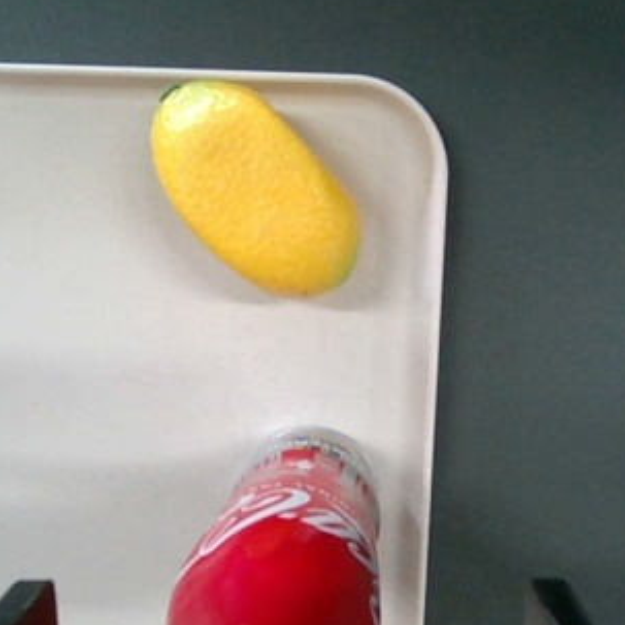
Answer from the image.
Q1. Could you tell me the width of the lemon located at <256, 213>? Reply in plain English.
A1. The estimated width of the lemon located at <256, 213> is 4.5 centimetres.

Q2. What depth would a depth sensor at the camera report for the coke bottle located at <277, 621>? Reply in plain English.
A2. The distance from the camera to the coke bottle located at <277, 621> comes out to 16.1 centimetres.

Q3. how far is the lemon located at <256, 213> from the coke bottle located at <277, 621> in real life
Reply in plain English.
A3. The lemon located at <256, 213> lies at a distance from the coke bottle located at <277, 621> of about 13.1 centimetres.

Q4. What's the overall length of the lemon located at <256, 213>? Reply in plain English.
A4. Taking its longest dimension, the lemon located at <256, 213> measures about 8.4 centimetres.

